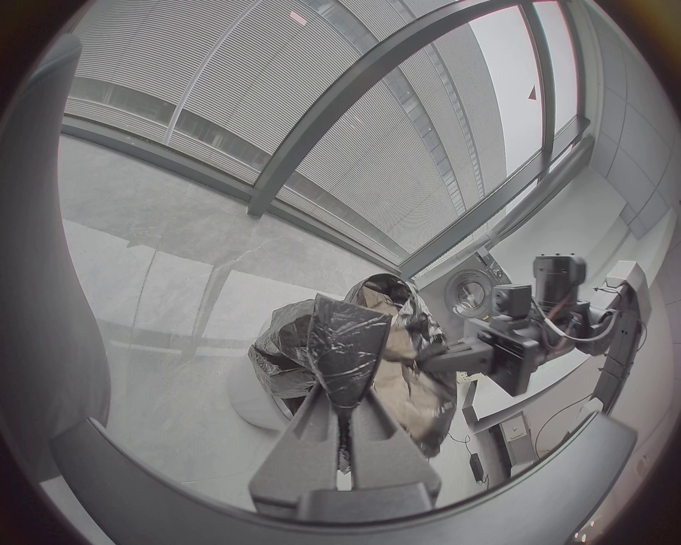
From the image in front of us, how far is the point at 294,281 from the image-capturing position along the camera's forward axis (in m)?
0.666

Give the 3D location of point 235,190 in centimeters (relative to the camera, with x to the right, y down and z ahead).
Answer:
(-42.8, -33.6, 64.7)

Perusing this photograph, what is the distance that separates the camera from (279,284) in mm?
599

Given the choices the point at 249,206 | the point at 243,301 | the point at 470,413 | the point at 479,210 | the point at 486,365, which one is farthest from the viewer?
the point at 479,210

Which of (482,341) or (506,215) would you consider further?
(506,215)

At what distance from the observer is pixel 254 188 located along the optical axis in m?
0.711

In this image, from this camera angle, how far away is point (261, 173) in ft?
2.298

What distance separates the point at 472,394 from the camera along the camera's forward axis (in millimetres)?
1234

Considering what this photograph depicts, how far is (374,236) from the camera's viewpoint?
50.21 inches

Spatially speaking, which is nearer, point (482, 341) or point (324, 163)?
point (482, 341)

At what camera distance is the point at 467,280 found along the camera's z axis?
4.597 ft

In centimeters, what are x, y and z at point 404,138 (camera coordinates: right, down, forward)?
(30.2, -64.0, 72.9)

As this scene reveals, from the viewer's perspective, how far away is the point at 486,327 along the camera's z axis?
0.156 metres

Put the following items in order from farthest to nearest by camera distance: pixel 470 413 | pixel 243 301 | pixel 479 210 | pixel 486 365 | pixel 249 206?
pixel 479 210 → pixel 470 413 → pixel 249 206 → pixel 243 301 → pixel 486 365

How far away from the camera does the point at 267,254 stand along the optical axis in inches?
24.92

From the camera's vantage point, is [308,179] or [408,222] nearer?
[308,179]

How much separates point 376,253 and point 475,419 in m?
1.534

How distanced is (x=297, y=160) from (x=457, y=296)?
1.569 metres

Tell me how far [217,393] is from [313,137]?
78.8 centimetres

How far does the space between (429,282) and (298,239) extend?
4.744ft

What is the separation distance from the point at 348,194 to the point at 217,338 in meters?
0.861

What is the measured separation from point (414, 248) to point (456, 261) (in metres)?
0.488

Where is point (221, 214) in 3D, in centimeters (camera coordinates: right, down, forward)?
(-42.5, -20.9, 56.7)
